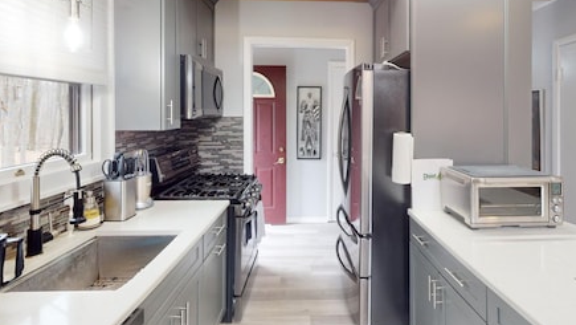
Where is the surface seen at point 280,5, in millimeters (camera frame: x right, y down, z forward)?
(-66, -1460, 3533)

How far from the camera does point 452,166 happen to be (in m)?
2.23

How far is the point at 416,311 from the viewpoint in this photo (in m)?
2.21

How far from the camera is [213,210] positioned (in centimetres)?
232

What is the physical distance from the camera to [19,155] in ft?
5.64

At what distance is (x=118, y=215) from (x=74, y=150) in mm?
467

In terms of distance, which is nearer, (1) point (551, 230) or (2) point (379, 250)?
(1) point (551, 230)

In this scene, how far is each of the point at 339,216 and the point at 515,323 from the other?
183 cm

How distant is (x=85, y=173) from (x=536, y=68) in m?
3.84

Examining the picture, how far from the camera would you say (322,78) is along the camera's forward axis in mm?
5210

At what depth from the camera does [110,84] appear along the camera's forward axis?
2300 millimetres

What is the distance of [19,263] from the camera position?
4.43ft

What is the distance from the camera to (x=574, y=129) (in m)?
2.97

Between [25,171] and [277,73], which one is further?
[277,73]

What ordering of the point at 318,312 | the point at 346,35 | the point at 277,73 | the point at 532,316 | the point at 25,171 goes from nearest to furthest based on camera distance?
1. the point at 532,316
2. the point at 25,171
3. the point at 318,312
4. the point at 346,35
5. the point at 277,73

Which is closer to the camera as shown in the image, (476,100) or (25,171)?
(25,171)

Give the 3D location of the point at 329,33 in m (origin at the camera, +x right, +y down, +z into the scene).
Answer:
(0.39, -1.21, 3.53)

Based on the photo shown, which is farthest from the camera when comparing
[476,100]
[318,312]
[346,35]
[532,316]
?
[346,35]

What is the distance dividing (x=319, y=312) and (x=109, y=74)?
210cm

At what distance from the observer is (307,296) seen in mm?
3033

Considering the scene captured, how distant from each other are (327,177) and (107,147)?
332 centimetres

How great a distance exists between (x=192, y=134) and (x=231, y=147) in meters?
0.36

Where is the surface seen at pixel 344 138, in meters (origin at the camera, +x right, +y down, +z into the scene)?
(0.42, -0.18, 2.74)
